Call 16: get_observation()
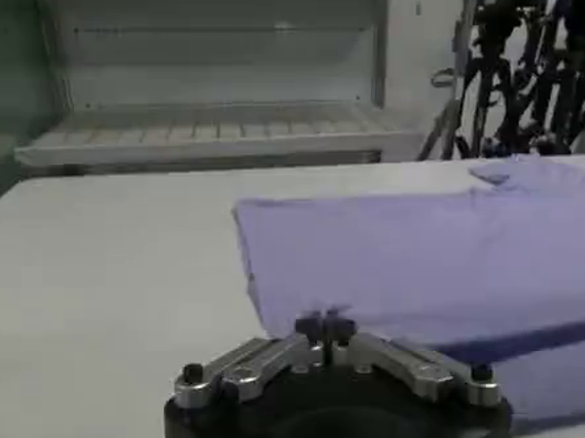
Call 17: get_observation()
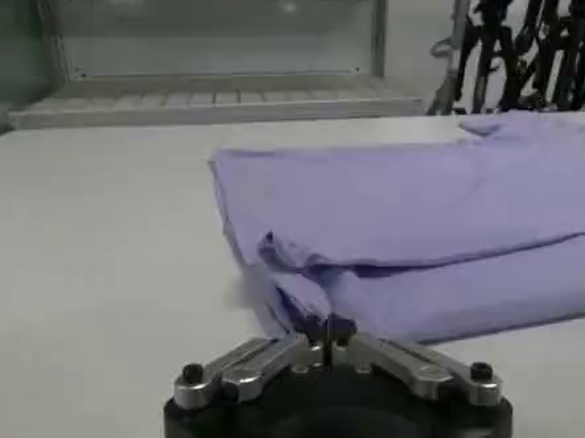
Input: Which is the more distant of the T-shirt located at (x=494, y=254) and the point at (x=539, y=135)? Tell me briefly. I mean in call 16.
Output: It would be the point at (x=539, y=135).
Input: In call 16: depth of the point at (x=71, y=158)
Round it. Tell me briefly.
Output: 94 cm.
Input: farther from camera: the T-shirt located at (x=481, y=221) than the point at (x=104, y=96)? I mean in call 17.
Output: no
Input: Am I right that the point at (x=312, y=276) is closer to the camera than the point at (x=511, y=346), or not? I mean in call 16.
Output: no
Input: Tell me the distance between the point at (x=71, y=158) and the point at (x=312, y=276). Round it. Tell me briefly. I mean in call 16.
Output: Approximately 77 cm.
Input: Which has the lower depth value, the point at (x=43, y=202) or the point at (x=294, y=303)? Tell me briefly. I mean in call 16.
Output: I'd say the point at (x=294, y=303).
